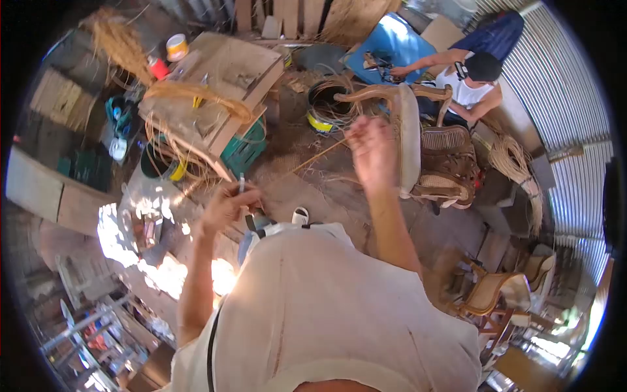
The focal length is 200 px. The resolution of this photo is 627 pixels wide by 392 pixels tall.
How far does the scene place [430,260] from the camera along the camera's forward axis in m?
1.56

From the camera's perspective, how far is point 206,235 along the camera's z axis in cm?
32.8

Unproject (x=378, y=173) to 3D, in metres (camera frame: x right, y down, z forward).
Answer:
(0.114, -0.061, 0.337)

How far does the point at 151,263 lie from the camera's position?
1317mm

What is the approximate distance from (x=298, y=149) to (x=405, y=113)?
2.673 ft

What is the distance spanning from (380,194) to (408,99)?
0.79m

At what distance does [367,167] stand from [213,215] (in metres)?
0.29

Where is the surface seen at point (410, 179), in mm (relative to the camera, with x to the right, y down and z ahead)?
(432, -132, 821)

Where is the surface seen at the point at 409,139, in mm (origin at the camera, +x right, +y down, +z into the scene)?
(447, -320, 818)

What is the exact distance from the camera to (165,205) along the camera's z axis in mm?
1286

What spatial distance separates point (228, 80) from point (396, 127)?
762 mm

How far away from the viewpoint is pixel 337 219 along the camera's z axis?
57.28 inches

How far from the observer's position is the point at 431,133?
118.9 cm

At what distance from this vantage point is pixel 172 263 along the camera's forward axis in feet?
4.32

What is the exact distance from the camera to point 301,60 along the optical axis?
4.690 ft

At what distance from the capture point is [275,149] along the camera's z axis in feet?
4.67
